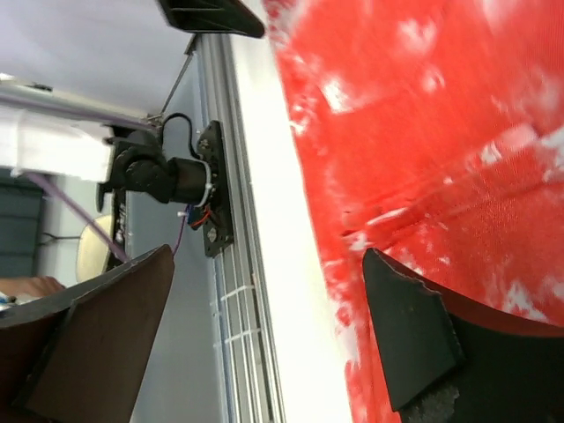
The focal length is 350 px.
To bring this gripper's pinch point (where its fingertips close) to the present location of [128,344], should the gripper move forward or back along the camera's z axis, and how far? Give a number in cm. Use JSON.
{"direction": "back", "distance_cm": 4.4}

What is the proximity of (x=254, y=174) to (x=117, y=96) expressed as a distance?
48.6 centimetres

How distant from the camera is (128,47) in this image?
626mm

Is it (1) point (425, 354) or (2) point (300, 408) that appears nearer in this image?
(1) point (425, 354)

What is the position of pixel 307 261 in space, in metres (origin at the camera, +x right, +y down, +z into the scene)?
(0.024, 0.041, 0.317)

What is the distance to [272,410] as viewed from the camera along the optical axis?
33.9 centimetres

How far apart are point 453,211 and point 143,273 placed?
164mm

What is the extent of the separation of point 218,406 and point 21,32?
2.180 feet

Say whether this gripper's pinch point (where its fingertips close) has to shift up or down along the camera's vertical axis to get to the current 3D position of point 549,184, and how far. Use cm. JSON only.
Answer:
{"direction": "up", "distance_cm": 3.1}

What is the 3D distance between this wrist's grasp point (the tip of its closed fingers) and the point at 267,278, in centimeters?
22.5

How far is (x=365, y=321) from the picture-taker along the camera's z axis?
0.232 meters

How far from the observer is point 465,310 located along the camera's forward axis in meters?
0.082

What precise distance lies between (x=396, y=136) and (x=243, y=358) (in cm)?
29.5

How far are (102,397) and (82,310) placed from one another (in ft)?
0.089

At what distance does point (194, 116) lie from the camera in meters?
0.608

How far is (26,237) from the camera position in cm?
201.2

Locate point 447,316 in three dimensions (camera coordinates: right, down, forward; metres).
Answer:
(0.038, 0.023, 0.078)

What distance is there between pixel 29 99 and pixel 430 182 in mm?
753

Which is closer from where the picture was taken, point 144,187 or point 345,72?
point 345,72

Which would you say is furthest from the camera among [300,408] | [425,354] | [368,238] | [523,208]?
[300,408]

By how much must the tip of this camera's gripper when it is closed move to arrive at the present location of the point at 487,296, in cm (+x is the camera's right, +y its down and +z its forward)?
(11.0, 2.4, 2.3)

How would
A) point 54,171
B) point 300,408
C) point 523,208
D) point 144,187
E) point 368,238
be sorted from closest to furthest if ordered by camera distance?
point 523,208 → point 368,238 → point 300,408 → point 54,171 → point 144,187

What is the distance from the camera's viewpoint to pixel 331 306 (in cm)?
25.3

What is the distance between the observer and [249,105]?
0.442 meters

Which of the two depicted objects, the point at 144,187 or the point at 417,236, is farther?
the point at 144,187

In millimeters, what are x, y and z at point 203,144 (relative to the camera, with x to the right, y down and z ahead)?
(-122, -111, 533)

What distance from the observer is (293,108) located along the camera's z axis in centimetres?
30.7
